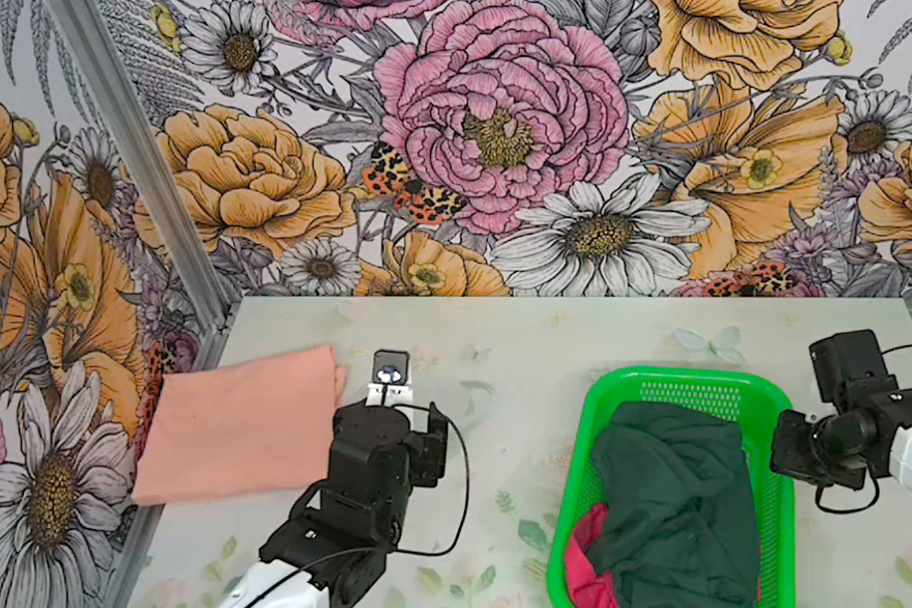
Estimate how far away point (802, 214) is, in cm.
114.5
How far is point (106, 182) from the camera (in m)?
0.974
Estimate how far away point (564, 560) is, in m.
0.852
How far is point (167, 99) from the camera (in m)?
0.995
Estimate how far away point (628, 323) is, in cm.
123.2
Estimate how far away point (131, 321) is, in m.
1.040
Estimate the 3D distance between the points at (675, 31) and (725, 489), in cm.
56.7
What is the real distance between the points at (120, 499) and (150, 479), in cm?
5.3
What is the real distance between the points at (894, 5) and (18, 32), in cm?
99.3
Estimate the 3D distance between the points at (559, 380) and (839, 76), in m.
0.562
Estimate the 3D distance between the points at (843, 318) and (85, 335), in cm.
110.6
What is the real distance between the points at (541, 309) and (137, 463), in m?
0.635
